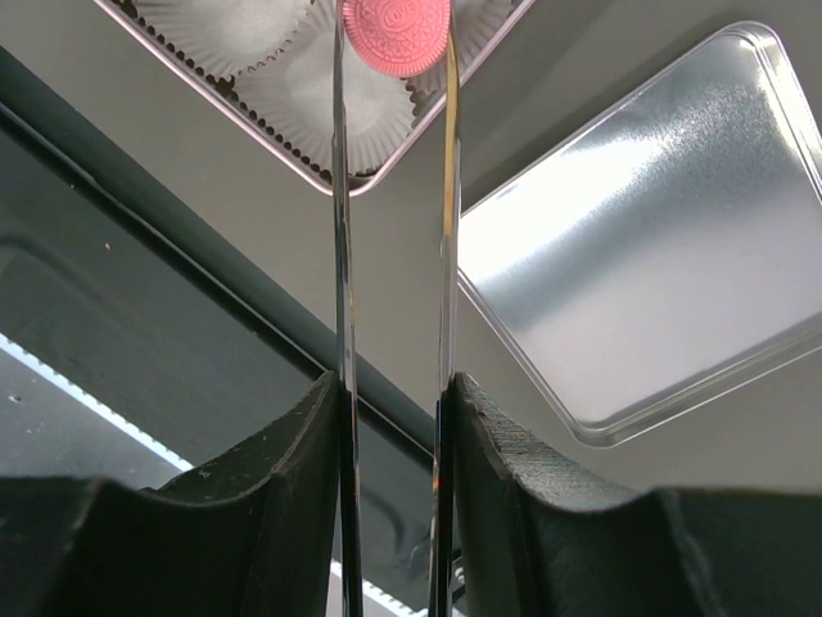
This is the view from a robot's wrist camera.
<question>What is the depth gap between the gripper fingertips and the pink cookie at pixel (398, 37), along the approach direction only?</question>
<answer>5.0 in</answer>
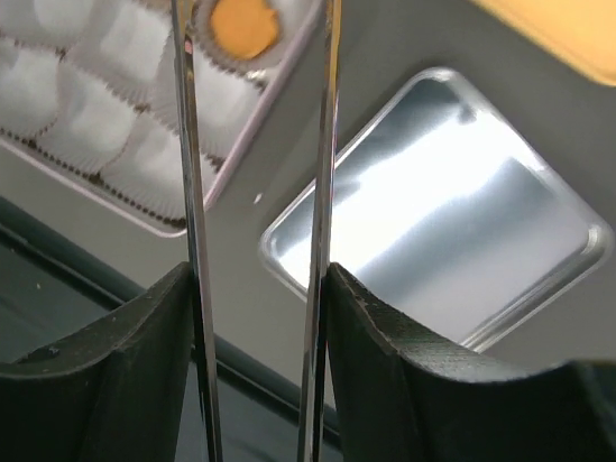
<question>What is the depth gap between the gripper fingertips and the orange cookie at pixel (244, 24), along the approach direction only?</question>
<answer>7.2 in</answer>
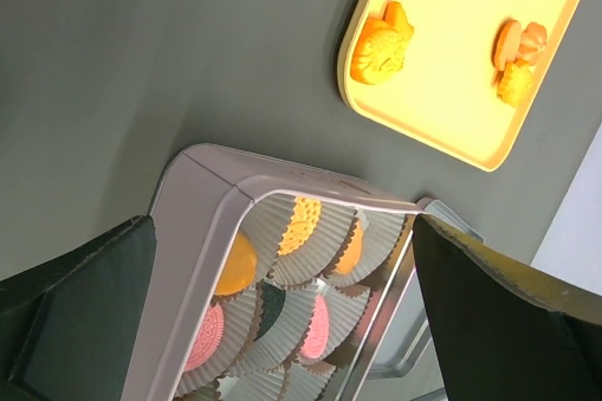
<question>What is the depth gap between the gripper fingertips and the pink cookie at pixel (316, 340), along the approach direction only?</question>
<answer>1.2 in</answer>
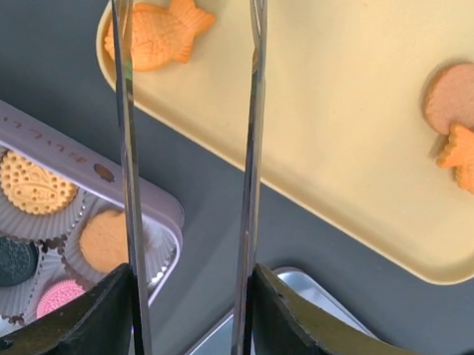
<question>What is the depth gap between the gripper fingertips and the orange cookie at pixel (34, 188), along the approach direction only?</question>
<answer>3.7 in</answer>
